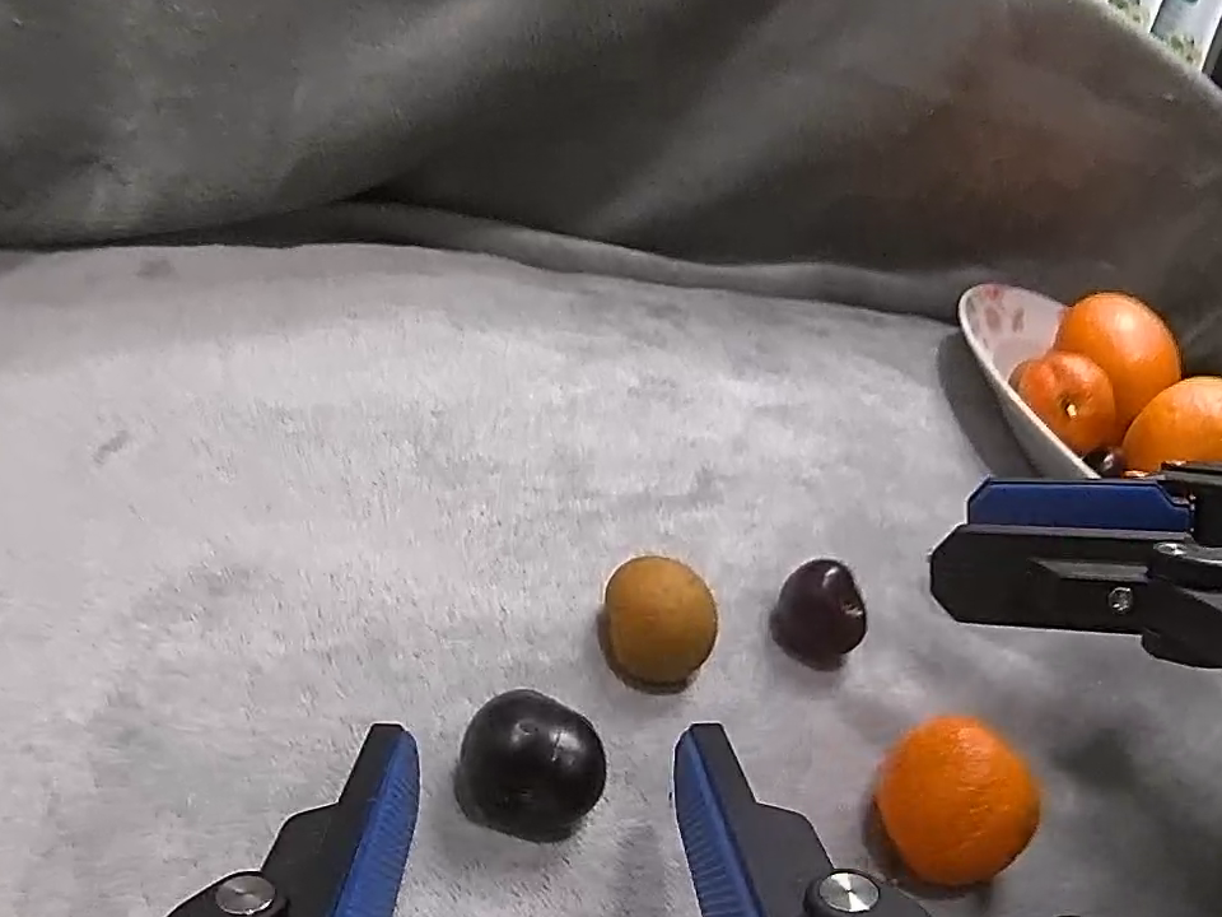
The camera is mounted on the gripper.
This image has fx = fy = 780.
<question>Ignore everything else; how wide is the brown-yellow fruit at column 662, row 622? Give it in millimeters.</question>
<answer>26 mm.</answer>
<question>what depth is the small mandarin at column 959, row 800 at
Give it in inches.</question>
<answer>5.2 in.</answer>
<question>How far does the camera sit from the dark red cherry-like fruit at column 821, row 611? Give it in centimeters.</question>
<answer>17.5 cm.</answer>
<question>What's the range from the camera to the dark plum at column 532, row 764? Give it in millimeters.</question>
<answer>134 mm.</answer>
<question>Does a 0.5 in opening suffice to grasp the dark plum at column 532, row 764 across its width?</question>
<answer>No.</answer>
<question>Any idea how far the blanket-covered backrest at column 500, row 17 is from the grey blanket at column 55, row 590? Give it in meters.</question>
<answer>0.217 m.</answer>
